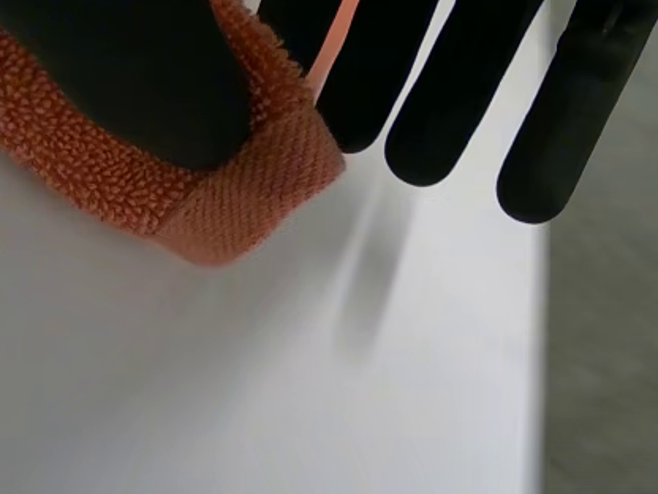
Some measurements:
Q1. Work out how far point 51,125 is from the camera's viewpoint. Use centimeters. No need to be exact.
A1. About 12 centimeters.

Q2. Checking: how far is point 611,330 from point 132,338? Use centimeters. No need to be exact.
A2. About 84 centimeters.

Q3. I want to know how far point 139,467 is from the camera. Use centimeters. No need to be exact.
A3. About 12 centimeters.

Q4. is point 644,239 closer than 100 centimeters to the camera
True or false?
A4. True.

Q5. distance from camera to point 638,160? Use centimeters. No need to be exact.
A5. About 68 centimeters.

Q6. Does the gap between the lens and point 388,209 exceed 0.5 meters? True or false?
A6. False.

